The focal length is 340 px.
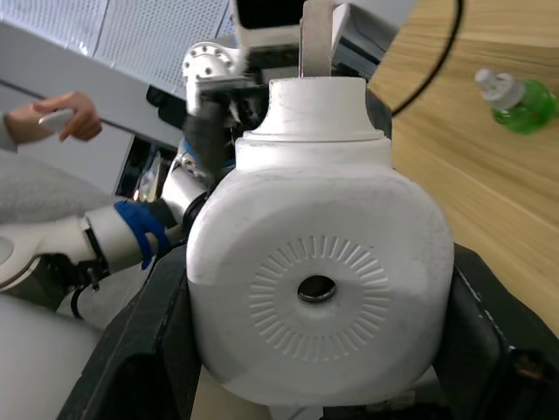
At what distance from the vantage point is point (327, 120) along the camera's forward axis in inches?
2.78

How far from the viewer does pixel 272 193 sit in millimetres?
66

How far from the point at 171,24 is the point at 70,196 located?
0.851 meters

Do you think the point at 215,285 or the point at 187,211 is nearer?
the point at 215,285

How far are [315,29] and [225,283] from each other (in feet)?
0.193

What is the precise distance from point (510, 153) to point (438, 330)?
33.3 centimetres

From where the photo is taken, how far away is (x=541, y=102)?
299 mm

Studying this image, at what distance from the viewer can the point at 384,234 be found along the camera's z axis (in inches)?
2.65

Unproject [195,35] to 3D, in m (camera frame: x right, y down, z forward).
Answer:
(-0.290, -0.596, 1.183)

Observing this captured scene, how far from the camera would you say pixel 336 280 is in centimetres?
7.2

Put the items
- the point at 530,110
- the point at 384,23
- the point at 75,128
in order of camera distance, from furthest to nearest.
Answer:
the point at 384,23 > the point at 75,128 > the point at 530,110

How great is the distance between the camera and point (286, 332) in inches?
2.92

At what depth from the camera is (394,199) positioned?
0.066m

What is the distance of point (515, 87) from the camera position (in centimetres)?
28.9

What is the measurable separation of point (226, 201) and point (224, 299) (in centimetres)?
2.0

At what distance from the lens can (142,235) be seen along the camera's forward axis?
322mm

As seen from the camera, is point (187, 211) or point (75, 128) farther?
point (75, 128)

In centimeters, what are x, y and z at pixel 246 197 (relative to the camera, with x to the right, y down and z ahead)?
(-0.6, -0.2, 6.7)

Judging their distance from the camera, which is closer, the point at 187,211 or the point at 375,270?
the point at 375,270

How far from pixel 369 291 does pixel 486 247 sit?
1.022ft

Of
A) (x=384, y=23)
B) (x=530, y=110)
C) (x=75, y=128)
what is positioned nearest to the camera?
(x=530, y=110)

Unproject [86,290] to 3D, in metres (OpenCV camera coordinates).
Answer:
(-0.177, 0.076, 0.312)
